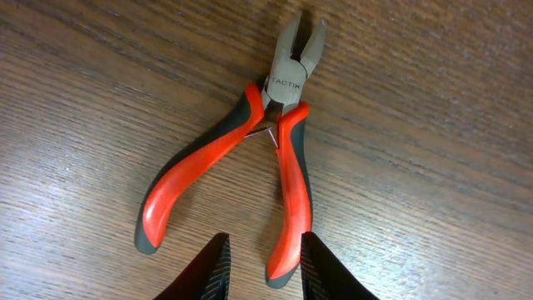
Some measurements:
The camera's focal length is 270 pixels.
Query: Vertical misalignment, gripper frame, to the orange-and-black-handled pliers: how much and which way? Reply in plain English.
Result: 0.028m up relative to the gripper axis.
Query: How far must the jaws travel forward to reach the level of the orange-and-black-handled pliers? Reply in plain English.
Result: Roughly 0.020m.
Query: Left or right of the gripper: the orange-and-black-handled pliers? Reply in plain English.
Result: It's left for the orange-and-black-handled pliers.
